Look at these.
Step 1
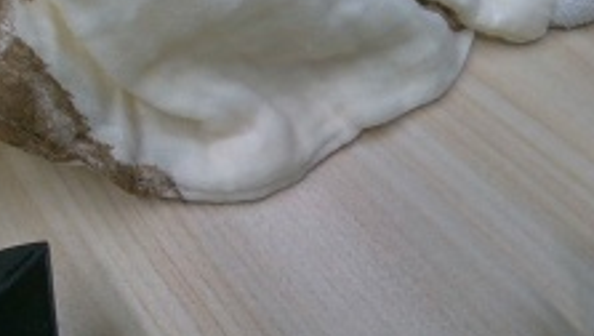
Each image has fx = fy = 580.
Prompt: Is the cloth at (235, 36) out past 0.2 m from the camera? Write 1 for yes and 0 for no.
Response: 0

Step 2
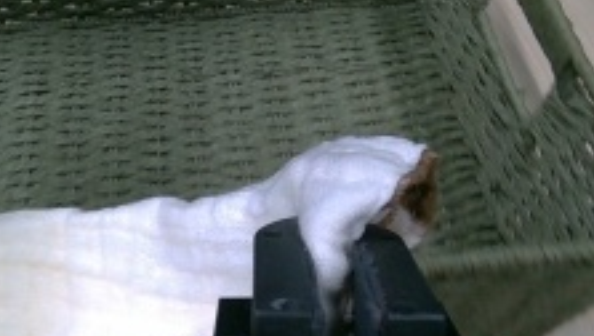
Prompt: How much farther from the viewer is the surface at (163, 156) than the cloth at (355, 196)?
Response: About 0.242 m.

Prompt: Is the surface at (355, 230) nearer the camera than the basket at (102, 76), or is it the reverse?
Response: The surface at (355, 230) is the nearer one.

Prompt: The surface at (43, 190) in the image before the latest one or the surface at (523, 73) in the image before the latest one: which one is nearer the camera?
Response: Closer: the surface at (43, 190) in the image before the latest one

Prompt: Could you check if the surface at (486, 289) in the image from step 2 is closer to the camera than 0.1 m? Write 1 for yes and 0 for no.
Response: 0

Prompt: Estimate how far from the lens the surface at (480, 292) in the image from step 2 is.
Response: 0.208 m.

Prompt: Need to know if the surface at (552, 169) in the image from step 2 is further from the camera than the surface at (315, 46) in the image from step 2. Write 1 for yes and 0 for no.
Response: 0

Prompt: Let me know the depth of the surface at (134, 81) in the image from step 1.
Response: I'd say 0.108 m.

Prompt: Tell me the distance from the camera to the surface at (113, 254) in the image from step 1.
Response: It's 0.105 m away.

